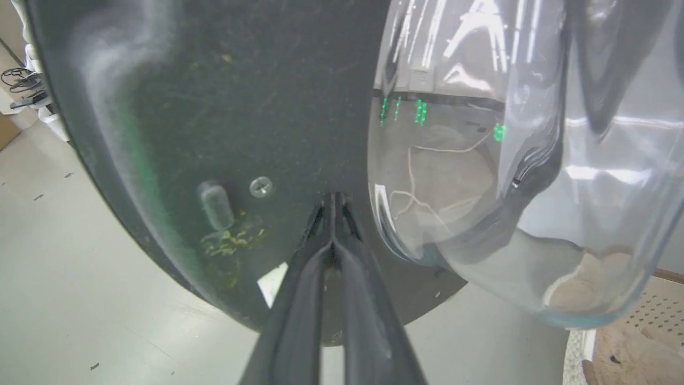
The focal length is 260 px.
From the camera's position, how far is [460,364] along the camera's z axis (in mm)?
455

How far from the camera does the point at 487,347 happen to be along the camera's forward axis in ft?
1.52

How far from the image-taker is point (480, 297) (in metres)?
0.53

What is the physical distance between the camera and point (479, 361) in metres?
0.45

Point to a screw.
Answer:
(261,186)

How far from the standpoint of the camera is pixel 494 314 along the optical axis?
0.50 meters

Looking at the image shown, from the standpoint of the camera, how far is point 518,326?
18.50 inches

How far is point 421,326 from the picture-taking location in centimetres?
51.7

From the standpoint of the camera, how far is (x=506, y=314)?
48.9 centimetres
